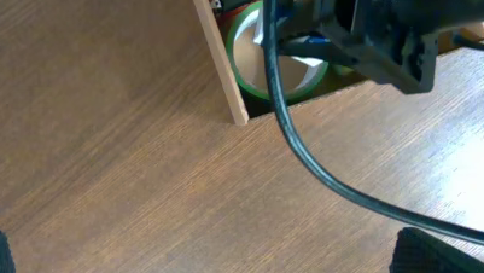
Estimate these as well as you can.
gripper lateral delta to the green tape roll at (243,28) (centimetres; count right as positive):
3.3
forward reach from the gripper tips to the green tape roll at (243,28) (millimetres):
295
